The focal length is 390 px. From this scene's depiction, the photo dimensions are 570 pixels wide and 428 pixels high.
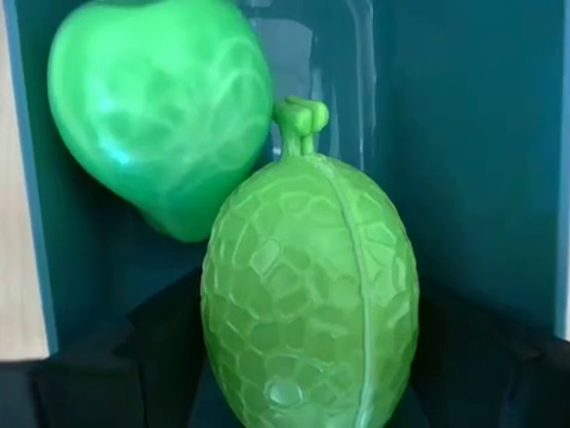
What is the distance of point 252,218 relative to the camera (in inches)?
2.91

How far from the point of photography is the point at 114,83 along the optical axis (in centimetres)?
6.7

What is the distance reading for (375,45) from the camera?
117mm

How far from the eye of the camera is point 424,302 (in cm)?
8.4

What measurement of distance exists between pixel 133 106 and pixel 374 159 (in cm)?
7.7

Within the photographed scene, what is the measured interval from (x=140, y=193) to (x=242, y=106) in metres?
0.027

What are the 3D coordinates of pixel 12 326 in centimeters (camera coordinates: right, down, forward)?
(-8.2, 3.4, 10.9)

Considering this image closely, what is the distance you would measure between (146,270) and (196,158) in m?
0.052

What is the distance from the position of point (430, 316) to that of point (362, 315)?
22 mm

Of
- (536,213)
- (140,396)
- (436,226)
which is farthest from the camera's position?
(436,226)

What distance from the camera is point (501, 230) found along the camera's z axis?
3.34 inches

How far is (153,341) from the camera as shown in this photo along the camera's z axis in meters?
0.062

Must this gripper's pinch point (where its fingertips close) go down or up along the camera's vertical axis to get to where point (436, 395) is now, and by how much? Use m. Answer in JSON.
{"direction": "down", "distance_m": 0.019}

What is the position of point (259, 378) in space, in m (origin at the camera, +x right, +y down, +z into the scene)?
(-0.005, 0.030, 0.070)

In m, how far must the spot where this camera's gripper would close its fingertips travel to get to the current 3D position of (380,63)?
0.070

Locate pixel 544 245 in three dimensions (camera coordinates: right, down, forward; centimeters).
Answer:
(4.9, 0.6, 7.5)

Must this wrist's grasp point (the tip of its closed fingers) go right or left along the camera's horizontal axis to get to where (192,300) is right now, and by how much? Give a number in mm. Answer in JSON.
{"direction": "left", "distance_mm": 23}

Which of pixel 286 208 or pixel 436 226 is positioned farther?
pixel 436 226

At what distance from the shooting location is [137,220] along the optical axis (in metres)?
0.111

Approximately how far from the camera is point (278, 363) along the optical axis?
0.069 m

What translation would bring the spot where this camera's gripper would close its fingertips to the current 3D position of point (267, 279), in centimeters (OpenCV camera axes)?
(-0.7, -0.7, -4.0)

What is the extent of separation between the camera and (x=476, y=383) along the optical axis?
0.069 m

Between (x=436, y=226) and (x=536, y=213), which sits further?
(x=436, y=226)

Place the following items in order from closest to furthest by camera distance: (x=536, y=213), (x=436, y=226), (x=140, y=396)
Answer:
1. (x=140, y=396)
2. (x=536, y=213)
3. (x=436, y=226)

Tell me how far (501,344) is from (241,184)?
5.6 cm

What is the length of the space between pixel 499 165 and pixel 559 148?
0.044ft

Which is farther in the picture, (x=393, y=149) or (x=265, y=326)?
(x=393, y=149)
